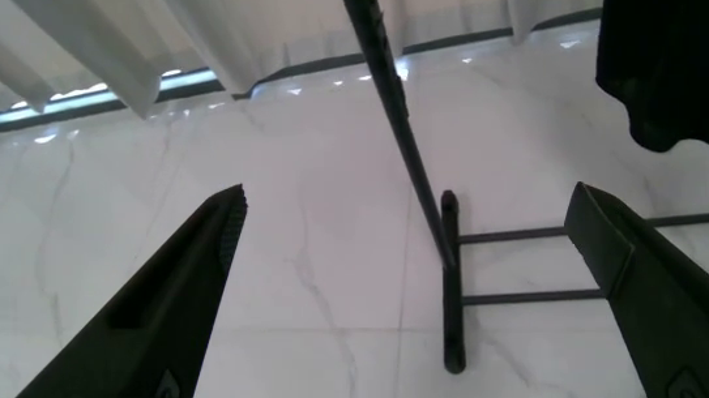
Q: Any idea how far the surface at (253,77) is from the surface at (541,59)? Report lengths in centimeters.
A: My estimate is 93.6 cm.
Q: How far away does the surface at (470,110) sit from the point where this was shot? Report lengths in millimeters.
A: Estimated at 1164 mm.
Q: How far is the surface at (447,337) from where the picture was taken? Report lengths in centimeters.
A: 79.1 cm from the camera.
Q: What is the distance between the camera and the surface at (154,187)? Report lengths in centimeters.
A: 139.4 cm or so.
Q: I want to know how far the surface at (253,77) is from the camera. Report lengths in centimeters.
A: Roughly 151.3 cm.
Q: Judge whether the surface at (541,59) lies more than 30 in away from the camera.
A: yes
